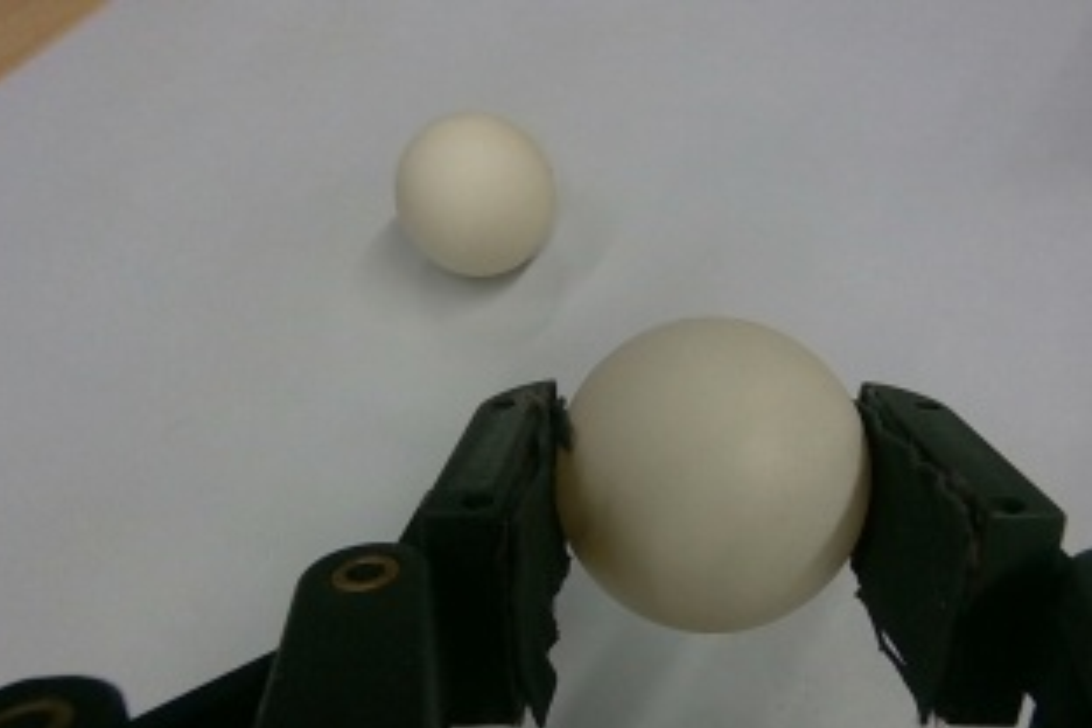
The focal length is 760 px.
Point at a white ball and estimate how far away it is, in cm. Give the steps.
Position in the image: (712, 481)
Edges: (712, 320), (712, 631)
Size in the image = 631 - 320 = 311 px
Physical size ≈ 3.3 cm
Distance from the camera = focal length × physical size / size in the image = 760 × 3.3 / 311 = 8.1 cm
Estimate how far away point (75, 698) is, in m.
0.061
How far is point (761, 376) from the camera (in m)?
0.078
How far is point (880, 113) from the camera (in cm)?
22.8
